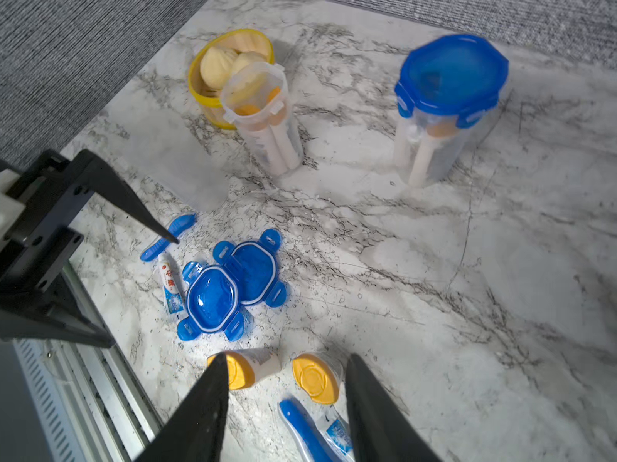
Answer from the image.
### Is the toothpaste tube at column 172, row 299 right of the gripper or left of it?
Left, no doubt.

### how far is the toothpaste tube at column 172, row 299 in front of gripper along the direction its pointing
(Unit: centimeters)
About 22.5 cm along the axis.

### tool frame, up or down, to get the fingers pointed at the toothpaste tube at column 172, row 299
Shift down.

